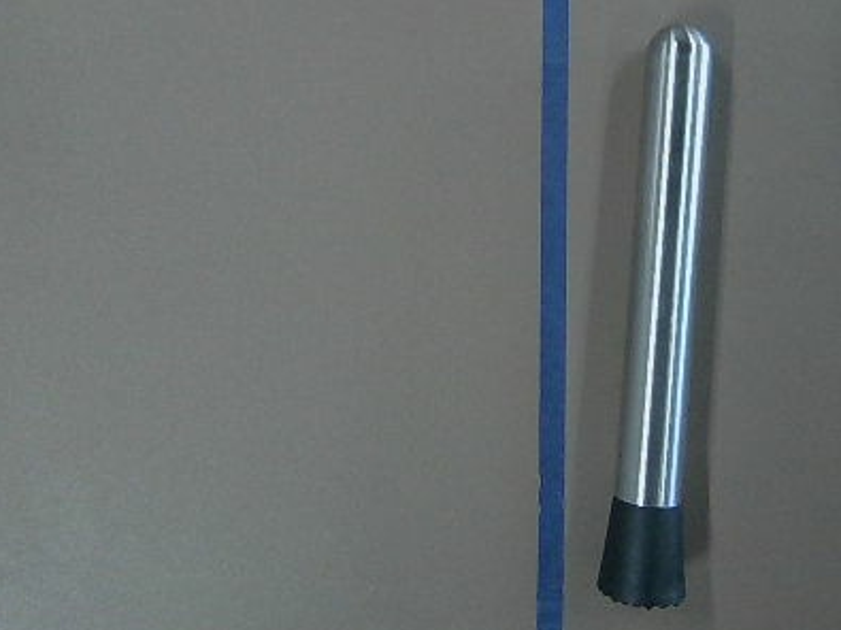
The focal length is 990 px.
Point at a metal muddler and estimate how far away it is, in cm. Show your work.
Position in the image: (641, 558)
Edge pixels: (640, 605), (672, 29)
Size in pixels = sqrt((672 - 640)^2 + (605 - 29)^2) = 577 px
Real size ≈ 20.8 cm
Distance from the camera = focal length * real size / size in pixels = 990 * 20.8 / 577 = 35.7 cm
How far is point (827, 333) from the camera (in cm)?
37.7
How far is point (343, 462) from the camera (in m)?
0.374
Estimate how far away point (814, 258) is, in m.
0.376
